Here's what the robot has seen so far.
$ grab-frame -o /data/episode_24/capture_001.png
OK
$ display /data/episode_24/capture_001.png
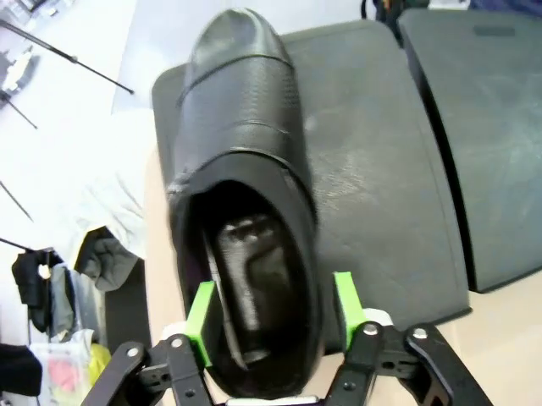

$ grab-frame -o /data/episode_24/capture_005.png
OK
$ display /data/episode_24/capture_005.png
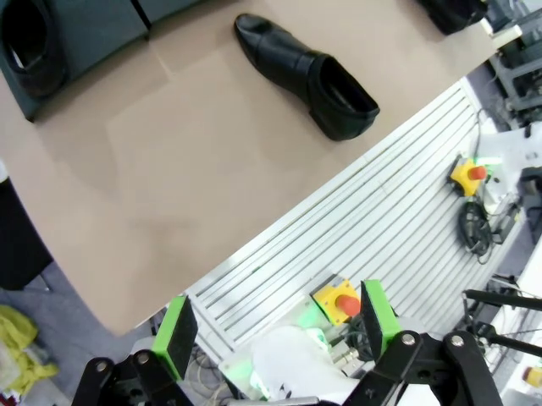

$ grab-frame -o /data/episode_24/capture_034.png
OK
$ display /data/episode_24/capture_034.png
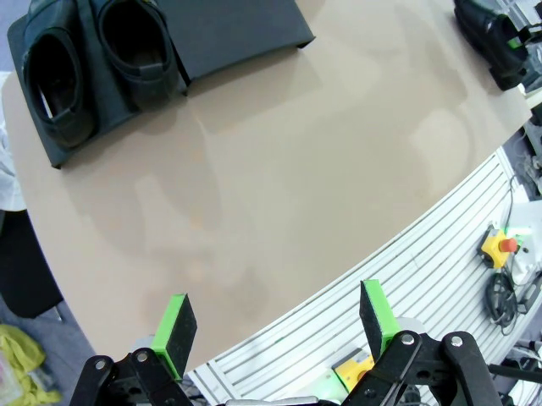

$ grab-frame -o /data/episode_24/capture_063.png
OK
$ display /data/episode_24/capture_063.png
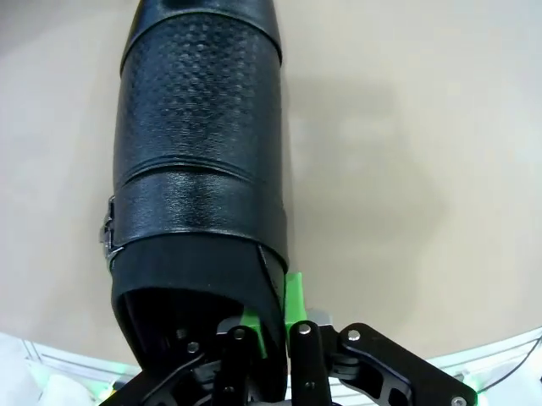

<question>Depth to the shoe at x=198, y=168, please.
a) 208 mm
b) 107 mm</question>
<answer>b</answer>
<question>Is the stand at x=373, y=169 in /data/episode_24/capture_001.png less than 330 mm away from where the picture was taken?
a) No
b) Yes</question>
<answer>b</answer>
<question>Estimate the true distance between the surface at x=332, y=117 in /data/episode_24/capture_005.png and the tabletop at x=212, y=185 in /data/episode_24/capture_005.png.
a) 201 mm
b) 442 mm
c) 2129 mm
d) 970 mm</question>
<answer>a</answer>
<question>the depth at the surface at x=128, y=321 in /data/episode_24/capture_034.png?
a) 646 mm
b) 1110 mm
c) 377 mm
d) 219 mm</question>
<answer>c</answer>
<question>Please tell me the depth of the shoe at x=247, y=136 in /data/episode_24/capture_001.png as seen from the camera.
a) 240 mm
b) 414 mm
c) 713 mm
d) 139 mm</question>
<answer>d</answer>
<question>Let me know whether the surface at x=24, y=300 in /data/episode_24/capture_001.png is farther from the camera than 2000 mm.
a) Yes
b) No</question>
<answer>b</answer>
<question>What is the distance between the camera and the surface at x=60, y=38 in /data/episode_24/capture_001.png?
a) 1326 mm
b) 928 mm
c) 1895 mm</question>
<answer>c</answer>
